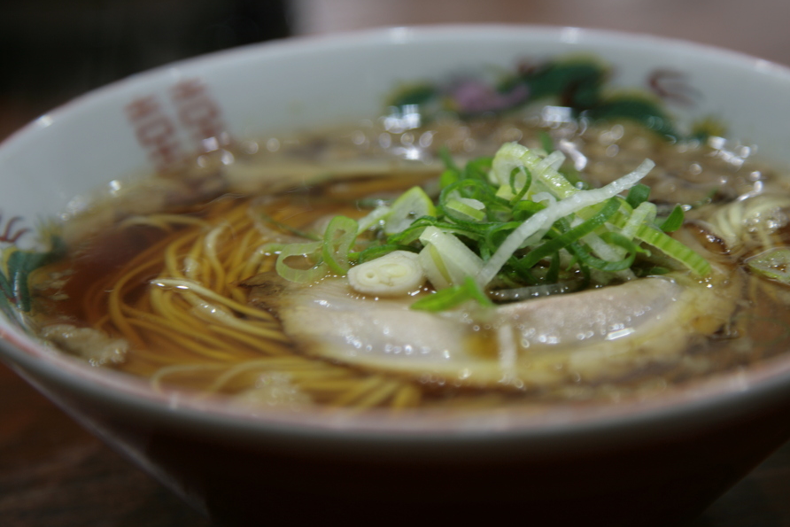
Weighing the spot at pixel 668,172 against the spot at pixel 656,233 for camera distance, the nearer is the spot at pixel 656,233.
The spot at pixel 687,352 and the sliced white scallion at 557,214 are 37 millimeters apart.
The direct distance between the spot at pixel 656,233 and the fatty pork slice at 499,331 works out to 39 millimeters.
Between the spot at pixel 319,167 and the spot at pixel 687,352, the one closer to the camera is the spot at pixel 687,352.
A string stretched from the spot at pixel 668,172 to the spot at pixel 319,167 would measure 99 millimeters.
